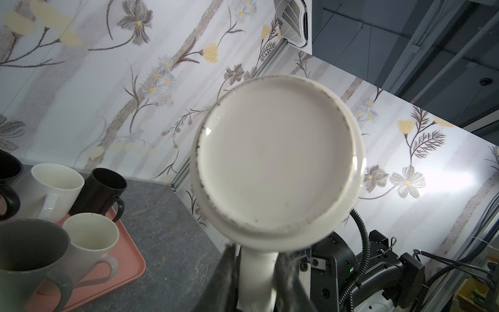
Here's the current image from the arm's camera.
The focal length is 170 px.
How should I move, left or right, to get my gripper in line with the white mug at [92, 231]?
Left, judging by the image.
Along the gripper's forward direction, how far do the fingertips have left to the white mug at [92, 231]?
174 mm from the fingertips.
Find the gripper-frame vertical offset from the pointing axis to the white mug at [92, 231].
It's 179 mm down.
